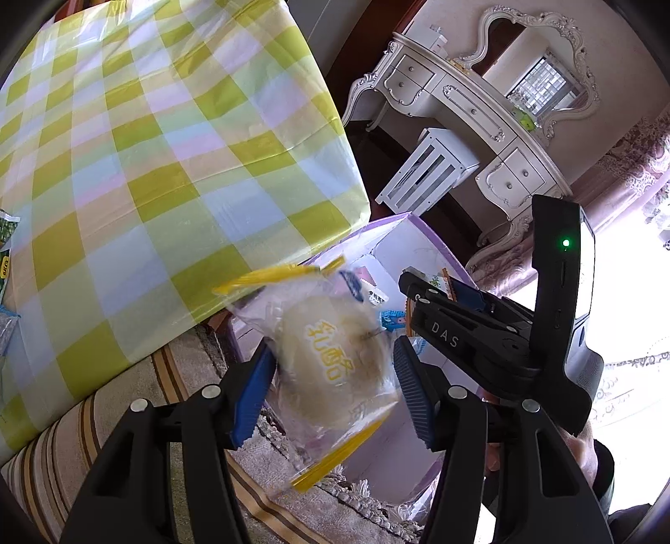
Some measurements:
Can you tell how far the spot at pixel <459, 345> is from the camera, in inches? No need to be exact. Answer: Approximately 5 inches
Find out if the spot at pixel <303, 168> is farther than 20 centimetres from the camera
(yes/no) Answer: Yes
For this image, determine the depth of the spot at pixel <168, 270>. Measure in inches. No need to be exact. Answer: Approximately 6 inches
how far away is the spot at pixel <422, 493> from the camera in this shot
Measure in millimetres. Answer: Approximately 173 millimetres
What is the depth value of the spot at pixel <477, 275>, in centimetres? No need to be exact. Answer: Approximately 121 centimetres
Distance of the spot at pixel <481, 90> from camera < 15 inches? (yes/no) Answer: No
